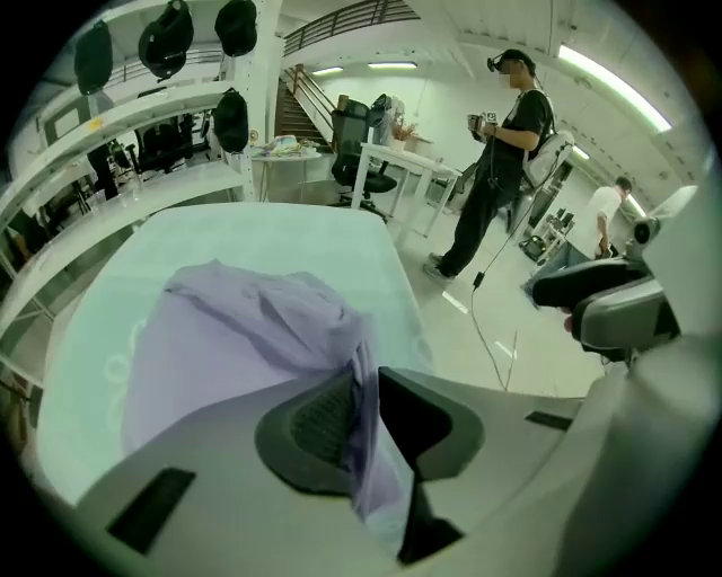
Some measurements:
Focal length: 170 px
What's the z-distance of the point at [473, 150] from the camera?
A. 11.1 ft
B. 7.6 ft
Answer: B. 7.6 ft
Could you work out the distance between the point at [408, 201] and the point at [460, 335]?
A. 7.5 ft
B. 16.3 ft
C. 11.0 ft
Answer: A. 7.5 ft
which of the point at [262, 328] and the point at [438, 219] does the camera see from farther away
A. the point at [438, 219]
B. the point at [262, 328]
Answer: A. the point at [438, 219]
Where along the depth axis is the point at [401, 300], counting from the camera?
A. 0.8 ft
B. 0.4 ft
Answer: A. 0.8 ft
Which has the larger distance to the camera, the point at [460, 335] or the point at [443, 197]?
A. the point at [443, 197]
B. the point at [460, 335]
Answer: A. the point at [443, 197]
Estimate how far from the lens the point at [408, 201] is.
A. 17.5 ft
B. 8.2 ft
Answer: B. 8.2 ft
